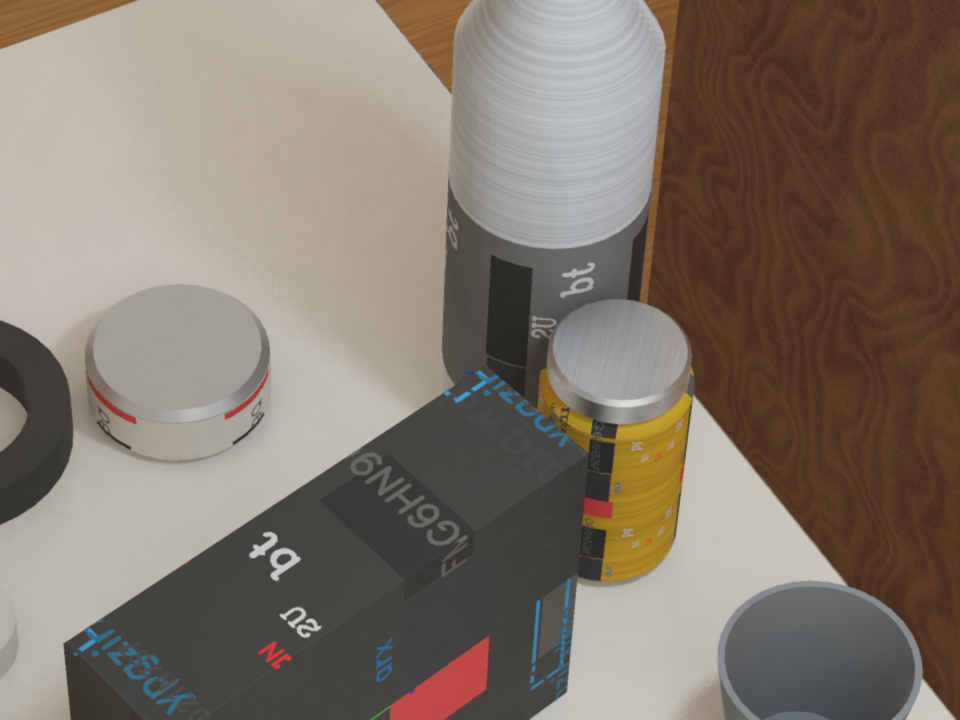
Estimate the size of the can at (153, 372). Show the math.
True size ≈ 8.4 cm
Opposite edges: (86, 372), (270, 372)
Apparent size = 270 - 86 = 184 px
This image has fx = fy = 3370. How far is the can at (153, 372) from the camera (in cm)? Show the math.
Depth = focal length * true size / apparent size = 3370 * 8.4 / 184 = 153.8 cm
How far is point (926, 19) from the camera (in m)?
1.760
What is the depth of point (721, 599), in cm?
150.4
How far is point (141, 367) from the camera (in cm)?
153.7
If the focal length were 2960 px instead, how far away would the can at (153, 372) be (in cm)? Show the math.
Depth = focal length * true size / apparent size = 2960 * 8.4 / 184 = 135.1 cm
